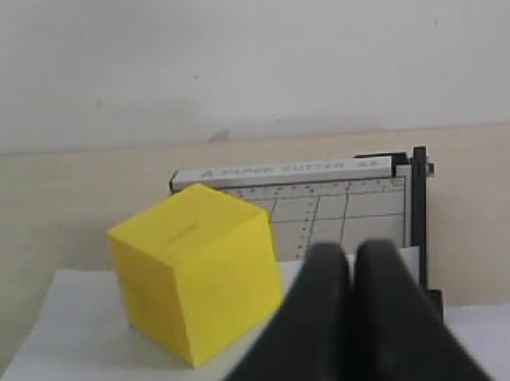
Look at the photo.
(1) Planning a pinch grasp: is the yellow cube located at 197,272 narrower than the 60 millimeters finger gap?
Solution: no
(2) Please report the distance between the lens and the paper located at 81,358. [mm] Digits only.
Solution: 404
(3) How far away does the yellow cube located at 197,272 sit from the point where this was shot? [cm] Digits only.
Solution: 37.8
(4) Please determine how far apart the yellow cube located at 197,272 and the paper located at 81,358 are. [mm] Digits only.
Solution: 85
